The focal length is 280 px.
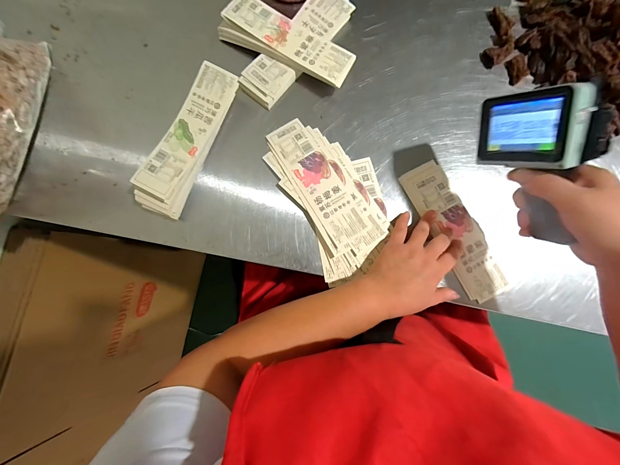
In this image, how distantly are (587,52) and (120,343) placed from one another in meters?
0.933

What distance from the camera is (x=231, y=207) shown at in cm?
35.6

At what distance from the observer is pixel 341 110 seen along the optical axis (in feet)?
1.266

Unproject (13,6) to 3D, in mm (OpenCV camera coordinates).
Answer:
(-355, -271, 331)

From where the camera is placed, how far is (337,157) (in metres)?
0.366

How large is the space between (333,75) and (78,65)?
31.8 centimetres

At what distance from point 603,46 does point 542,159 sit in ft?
0.816

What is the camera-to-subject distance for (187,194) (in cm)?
34.4

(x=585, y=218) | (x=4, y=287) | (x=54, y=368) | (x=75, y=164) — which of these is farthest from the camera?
(x=54, y=368)

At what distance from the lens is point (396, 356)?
20.6 cm

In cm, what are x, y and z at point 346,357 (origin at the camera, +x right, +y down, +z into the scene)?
(2.7, 9.3, 20.4)

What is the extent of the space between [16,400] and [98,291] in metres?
0.184

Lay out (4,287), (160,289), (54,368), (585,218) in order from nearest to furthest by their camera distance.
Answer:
(585,218), (4,287), (54,368), (160,289)

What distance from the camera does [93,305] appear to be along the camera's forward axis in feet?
1.727

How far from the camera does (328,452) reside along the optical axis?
14.3 centimetres

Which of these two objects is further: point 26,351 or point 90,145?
point 26,351

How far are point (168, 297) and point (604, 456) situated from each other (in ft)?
2.568

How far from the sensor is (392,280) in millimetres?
313

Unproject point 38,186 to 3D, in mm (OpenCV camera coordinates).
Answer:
(-318, -54, 323)

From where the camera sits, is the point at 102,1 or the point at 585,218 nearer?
the point at 585,218

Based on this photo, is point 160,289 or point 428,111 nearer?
point 428,111

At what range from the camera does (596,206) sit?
225 mm

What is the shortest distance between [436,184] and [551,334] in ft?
1.577
